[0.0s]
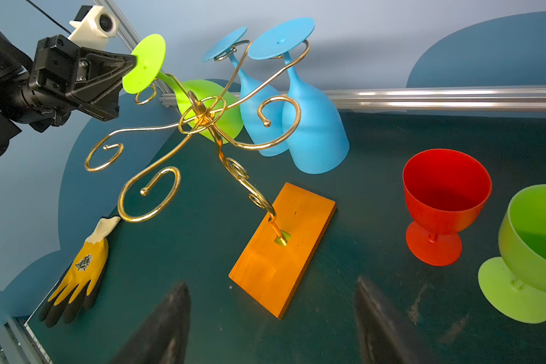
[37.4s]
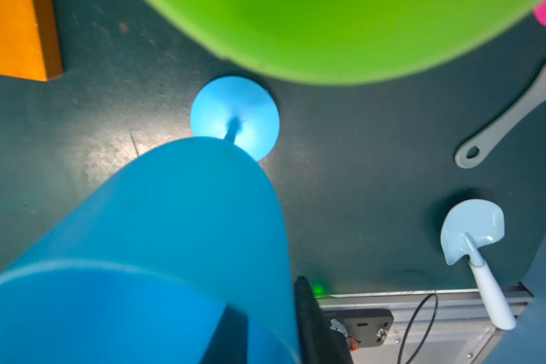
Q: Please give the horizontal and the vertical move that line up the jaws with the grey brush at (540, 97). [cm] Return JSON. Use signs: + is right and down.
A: {"right_cm": 25.1, "down_cm": -2.9}
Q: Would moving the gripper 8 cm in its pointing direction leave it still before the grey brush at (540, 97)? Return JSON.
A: {"estimate": true}
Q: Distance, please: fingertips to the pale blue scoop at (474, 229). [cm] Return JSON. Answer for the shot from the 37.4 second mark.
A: {"estimate_cm": 31.3}
